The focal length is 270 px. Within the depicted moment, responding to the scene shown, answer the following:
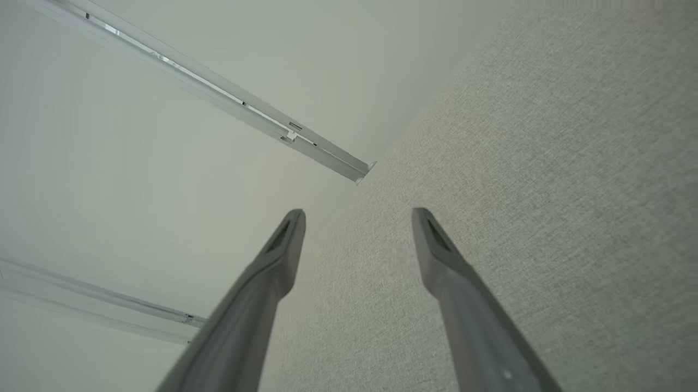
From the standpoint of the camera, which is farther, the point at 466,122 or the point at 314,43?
the point at 314,43

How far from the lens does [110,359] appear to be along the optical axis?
1002 millimetres

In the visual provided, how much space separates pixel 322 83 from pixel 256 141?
252 millimetres

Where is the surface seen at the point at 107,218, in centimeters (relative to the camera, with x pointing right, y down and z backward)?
(-81.8, 7.5, -88.8)

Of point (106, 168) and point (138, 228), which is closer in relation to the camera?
point (106, 168)

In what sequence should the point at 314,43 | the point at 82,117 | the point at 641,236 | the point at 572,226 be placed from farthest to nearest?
the point at 82,117
the point at 314,43
the point at 572,226
the point at 641,236

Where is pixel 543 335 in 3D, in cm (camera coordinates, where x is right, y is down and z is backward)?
(10.6, 7.6, -14.3)

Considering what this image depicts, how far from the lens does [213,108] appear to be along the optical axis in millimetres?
708

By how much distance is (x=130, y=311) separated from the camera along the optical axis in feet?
3.593

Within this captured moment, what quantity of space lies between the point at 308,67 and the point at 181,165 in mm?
478

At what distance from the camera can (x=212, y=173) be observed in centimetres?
81.4

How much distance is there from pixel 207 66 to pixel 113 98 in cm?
27.7

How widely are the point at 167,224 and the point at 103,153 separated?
0.283 metres

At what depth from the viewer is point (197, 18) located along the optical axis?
1.946 ft

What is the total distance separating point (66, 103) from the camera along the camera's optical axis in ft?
2.215

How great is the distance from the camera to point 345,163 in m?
0.819

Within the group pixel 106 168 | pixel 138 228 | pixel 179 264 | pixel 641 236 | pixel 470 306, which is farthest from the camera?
pixel 179 264

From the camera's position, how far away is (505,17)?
0.322 m

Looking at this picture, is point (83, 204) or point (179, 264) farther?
point (179, 264)

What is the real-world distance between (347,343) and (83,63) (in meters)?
0.883

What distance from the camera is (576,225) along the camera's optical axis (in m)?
0.152

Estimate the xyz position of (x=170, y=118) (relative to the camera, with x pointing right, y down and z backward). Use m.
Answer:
(-0.481, -0.211, -0.717)

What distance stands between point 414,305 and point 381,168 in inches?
9.51
